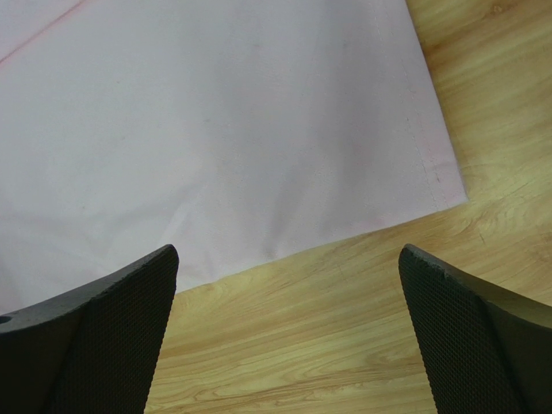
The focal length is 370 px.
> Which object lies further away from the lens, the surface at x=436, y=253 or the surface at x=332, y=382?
The surface at x=332, y=382.
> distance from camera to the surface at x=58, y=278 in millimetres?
369 millimeters.
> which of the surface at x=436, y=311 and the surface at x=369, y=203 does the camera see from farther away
The surface at x=369, y=203.
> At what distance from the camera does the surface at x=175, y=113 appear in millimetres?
268 millimeters.
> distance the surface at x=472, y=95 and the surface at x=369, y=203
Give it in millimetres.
85 millimeters.
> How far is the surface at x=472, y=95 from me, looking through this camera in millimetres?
198 millimeters.
